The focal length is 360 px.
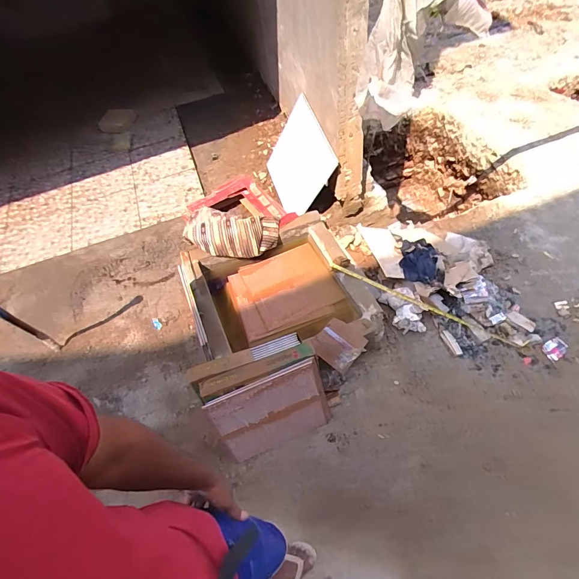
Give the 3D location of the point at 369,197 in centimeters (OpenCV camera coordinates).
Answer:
(48.0, -55.2, 215.1)

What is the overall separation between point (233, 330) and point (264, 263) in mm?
414

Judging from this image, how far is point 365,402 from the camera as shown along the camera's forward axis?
1566 millimetres

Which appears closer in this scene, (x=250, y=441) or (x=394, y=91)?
(x=394, y=91)

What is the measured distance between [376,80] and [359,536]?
160.5cm

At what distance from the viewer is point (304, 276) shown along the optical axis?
5.879ft

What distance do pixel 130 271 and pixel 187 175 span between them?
2.463ft

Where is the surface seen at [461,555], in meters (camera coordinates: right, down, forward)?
(0.600, 0.927, 1.245)

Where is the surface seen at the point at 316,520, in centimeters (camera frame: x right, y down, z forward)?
(10.3, 87.0, 134.4)

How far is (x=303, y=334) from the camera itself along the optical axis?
1642mm

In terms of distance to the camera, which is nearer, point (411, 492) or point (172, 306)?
point (411, 492)

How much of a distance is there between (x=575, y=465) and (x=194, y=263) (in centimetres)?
182.1

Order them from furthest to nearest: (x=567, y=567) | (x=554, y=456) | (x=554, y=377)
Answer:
1. (x=554, y=377)
2. (x=554, y=456)
3. (x=567, y=567)

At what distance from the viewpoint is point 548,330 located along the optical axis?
173.9 centimetres

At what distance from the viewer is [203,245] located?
5.968ft

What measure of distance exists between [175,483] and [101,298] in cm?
173.2

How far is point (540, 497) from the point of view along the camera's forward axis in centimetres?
131.6

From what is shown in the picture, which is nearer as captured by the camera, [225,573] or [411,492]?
[225,573]

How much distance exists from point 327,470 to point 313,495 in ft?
0.350

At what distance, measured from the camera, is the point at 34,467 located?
251mm

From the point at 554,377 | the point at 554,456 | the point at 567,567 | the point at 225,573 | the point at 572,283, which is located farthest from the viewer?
the point at 572,283

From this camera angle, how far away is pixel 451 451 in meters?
1.423

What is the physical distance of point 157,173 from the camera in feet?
7.971
